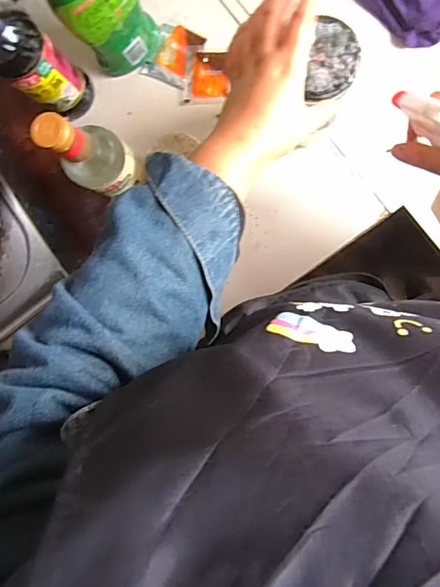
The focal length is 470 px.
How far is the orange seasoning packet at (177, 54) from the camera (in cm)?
63.7
